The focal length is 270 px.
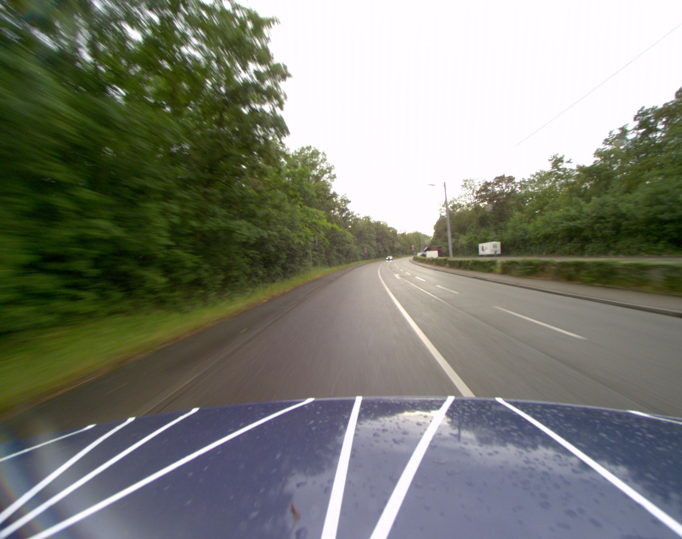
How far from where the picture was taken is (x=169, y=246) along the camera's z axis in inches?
352

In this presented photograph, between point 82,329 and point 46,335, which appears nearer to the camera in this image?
point 46,335

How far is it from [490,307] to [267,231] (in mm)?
11194

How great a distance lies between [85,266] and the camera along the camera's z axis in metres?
7.60

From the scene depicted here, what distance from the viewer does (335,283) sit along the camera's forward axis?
1757 centimetres

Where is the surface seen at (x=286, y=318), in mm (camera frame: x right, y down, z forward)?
(-1483, 1363, 7822)

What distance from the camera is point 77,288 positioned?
7.16m

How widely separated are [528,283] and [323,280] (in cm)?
1220

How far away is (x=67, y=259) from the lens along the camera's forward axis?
6042 millimetres

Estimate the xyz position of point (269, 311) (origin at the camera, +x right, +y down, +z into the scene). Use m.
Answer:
(-2.16, 1.29, 8.63)

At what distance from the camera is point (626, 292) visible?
8.04m

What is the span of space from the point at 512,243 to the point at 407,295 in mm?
47032

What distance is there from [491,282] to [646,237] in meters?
21.6

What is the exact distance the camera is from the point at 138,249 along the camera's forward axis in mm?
8234

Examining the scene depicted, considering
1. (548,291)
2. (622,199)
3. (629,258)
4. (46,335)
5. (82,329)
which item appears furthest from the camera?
(622,199)

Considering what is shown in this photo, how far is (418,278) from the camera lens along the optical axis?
19.1 metres

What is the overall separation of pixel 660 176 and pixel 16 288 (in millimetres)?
42653

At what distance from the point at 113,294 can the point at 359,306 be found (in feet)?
23.1

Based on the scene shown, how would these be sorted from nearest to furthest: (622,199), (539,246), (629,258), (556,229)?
1. (629,258)
2. (622,199)
3. (556,229)
4. (539,246)

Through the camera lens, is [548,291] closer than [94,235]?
No

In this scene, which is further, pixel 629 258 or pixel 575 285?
pixel 629 258

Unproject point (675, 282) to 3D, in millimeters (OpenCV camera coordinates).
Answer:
(9131, 349, 6807)

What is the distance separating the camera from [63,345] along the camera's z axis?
6003 millimetres
